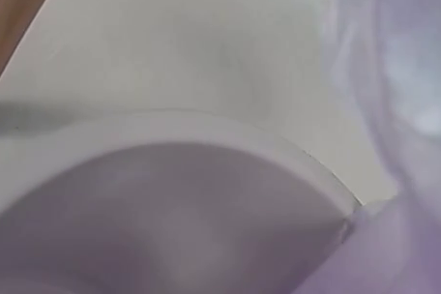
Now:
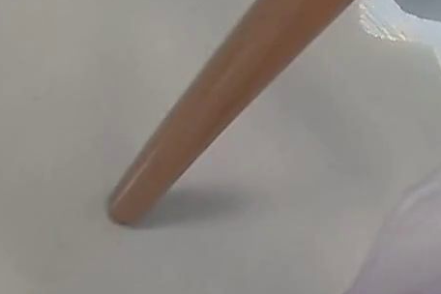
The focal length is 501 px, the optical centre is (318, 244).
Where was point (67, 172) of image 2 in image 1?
out of view
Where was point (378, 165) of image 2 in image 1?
[246, 98]
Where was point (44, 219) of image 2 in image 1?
out of view
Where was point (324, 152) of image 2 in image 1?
[186, 78]
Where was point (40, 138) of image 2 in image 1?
out of view
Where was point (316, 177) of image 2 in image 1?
[175, 102]
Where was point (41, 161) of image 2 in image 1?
out of view
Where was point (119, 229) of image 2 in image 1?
out of view
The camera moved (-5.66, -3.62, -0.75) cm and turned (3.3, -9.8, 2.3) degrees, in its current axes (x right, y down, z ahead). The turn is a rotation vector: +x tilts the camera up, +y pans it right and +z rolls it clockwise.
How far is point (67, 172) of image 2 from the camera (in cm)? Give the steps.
Match in image 1: out of view, so can't triangulate
Depth by eye: about 32.7 cm
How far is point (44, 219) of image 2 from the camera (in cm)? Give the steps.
Match in image 1: out of view, so can't triangulate
Depth by eye: about 31.1 cm
